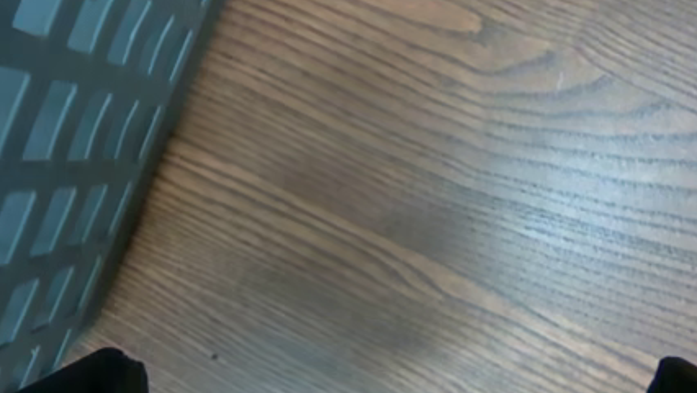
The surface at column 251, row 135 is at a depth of 11.2 inches.
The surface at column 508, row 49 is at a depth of 10.4 inches.
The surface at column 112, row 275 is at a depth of 11.6 inches.
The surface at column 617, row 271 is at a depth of 10.2 inches.
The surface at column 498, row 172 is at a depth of 10.5 inches.
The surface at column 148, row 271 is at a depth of 11.6 inches.
